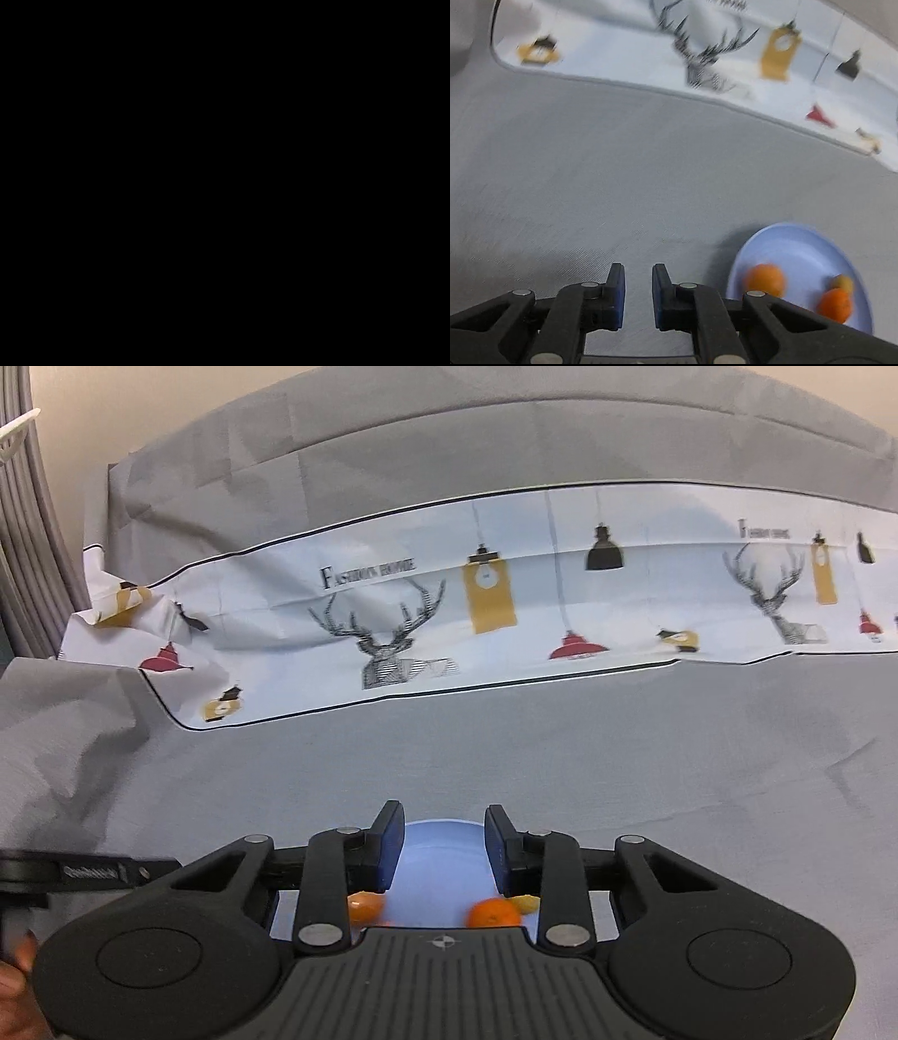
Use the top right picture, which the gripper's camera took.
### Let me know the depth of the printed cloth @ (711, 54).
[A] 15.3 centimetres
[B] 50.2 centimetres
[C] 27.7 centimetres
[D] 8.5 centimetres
B

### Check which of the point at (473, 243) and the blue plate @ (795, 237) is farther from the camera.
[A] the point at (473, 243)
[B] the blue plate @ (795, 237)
B

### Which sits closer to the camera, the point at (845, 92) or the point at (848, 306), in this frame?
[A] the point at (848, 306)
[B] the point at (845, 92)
A

